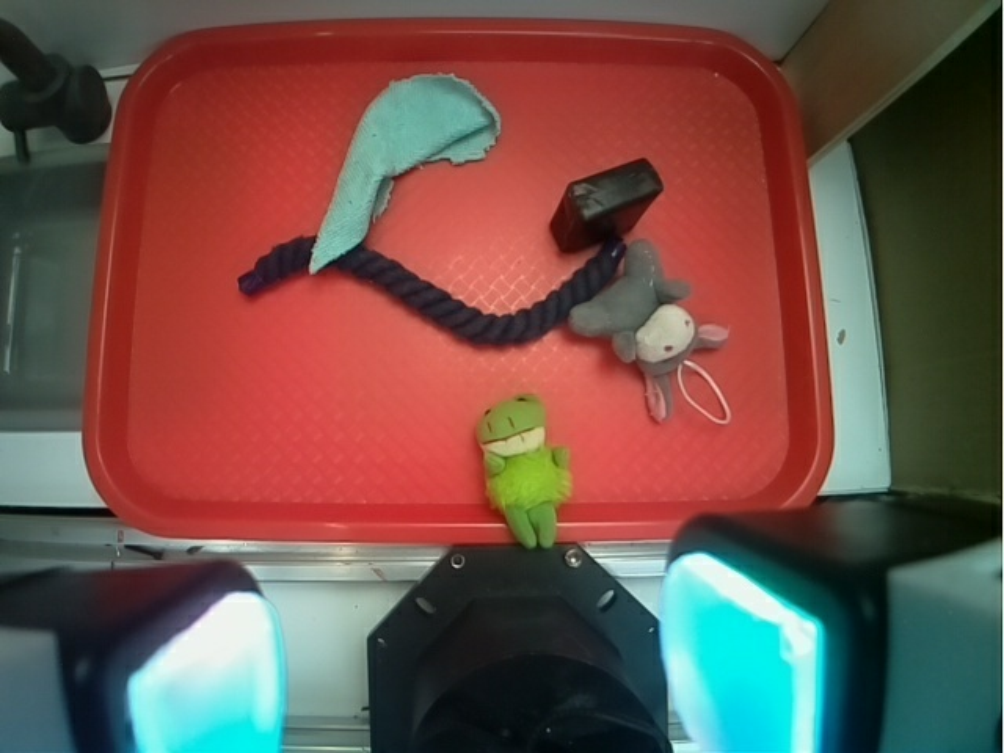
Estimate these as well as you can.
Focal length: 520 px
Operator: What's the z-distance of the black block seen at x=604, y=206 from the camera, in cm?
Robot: Approximately 25.6 centimeters.
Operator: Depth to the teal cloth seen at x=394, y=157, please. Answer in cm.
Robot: Depth: 28.8 centimeters.
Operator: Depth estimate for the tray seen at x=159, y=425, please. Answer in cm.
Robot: Estimated at 28.7 centimeters.
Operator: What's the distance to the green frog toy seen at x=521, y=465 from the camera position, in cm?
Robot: The camera is 25.5 centimeters from the green frog toy seen at x=521, y=465.
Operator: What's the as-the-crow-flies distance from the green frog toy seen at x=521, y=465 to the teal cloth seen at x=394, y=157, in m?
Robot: I'd say 0.183 meters.
